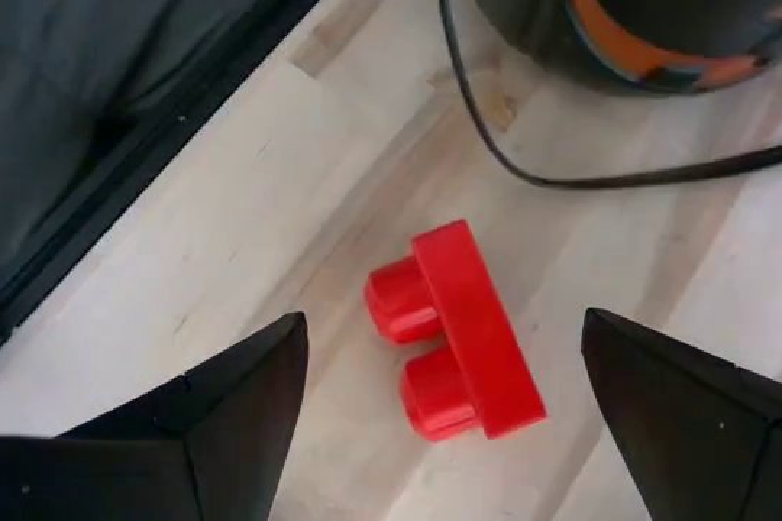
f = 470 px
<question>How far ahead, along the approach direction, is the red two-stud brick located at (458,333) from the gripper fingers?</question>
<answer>around 2.5 cm</answer>
